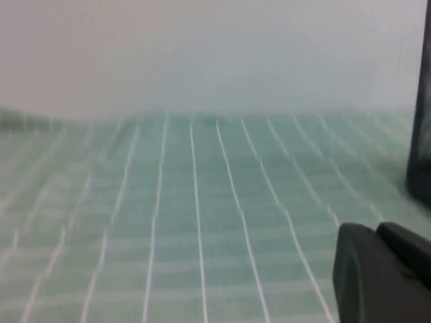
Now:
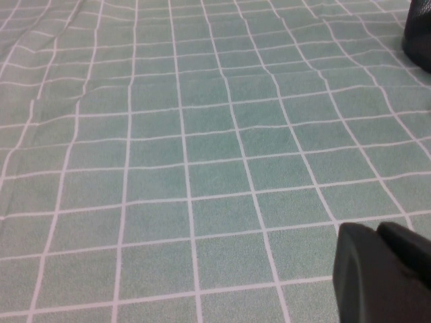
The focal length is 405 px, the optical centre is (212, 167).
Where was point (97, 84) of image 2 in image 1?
[125, 214]
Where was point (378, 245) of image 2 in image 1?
on the gripper
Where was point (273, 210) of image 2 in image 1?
out of view
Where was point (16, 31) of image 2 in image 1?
[55, 166]
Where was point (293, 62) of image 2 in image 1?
[303, 197]
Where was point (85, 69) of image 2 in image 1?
[114, 200]
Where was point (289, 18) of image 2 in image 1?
[299, 157]
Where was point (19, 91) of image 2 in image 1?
[53, 220]
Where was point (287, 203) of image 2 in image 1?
out of view
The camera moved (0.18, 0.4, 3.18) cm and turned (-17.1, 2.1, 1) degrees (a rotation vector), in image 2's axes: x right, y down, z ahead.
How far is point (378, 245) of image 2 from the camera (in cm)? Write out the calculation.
In image 1: it moves with the camera, so can't triangulate
Depth by eye ≈ 9.4 cm
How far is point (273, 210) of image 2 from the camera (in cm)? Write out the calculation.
In image 1: out of view, so can't triangulate
Depth by eye ≈ 28.9 cm
